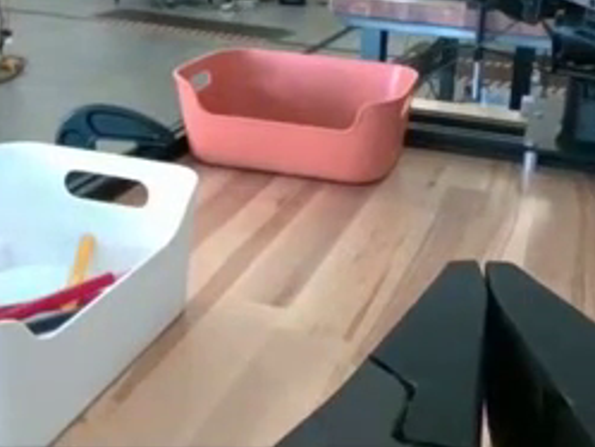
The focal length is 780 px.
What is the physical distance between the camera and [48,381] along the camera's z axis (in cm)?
36.1

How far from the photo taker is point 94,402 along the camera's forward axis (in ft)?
1.337

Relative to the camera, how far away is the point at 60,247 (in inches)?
20.39

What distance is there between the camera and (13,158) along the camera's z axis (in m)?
0.506

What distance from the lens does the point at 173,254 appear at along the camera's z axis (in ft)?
1.477

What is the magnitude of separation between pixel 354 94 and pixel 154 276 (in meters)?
0.364

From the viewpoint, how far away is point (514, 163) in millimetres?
737

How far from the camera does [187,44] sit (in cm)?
457.4

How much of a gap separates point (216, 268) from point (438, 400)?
0.476 m

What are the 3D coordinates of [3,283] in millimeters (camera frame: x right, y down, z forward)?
(-175, 35, 507)

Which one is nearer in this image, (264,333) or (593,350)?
(593,350)

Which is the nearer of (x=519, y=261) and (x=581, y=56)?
(x=519, y=261)

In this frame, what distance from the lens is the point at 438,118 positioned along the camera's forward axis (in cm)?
81.2

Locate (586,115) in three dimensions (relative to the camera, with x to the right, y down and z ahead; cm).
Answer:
(27.7, -10.2, 70.6)

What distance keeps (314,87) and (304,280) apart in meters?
0.294

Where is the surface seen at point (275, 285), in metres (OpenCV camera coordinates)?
(-0.011, 0.040, 0.517)

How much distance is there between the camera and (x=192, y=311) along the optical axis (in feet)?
1.592

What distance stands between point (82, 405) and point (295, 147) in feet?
1.059

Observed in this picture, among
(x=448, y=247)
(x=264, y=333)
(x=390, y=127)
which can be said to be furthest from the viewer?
(x=390, y=127)

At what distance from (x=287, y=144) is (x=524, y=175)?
223mm

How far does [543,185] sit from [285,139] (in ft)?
0.779

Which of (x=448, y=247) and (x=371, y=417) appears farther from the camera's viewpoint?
(x=448, y=247)

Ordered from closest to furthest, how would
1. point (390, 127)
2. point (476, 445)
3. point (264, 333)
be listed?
point (476, 445)
point (264, 333)
point (390, 127)
